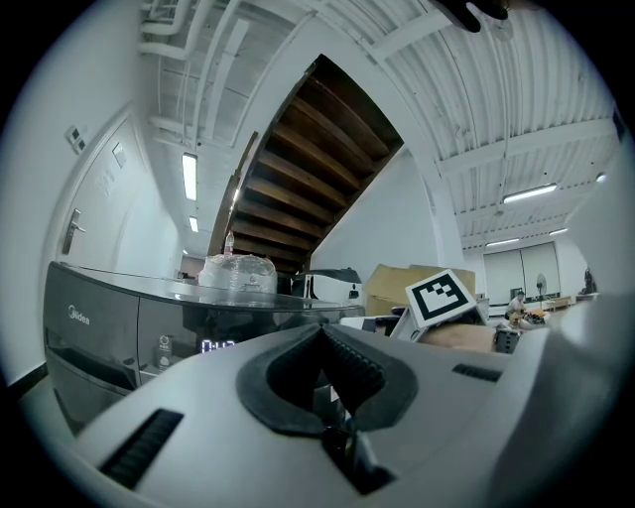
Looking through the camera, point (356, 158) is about 1.43 meters away.
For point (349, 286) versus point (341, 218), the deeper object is point (341, 218).
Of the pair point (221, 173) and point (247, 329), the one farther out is point (221, 173).
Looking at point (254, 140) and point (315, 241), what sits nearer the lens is point (254, 140).
